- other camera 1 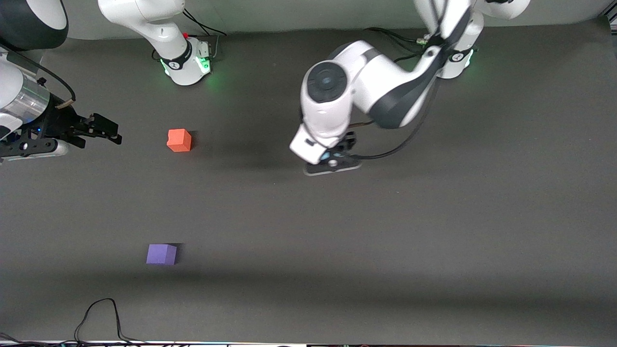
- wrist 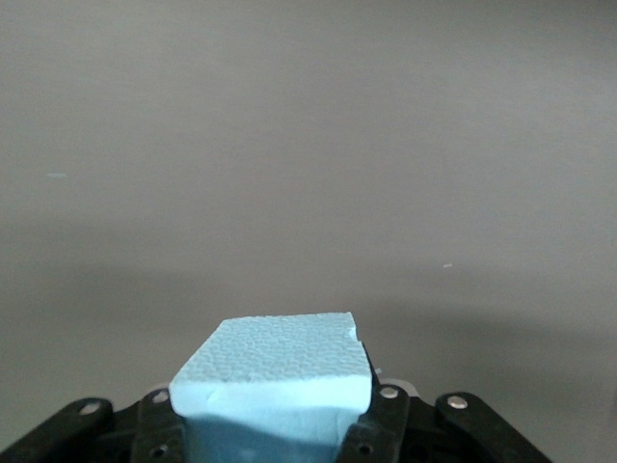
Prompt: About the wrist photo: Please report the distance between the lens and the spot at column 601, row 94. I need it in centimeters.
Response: 37 cm

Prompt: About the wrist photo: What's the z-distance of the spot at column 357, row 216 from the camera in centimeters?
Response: 40 cm

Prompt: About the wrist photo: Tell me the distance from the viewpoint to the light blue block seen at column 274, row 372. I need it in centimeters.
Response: 11 cm

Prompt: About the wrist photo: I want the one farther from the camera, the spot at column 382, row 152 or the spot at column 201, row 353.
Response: the spot at column 382, row 152

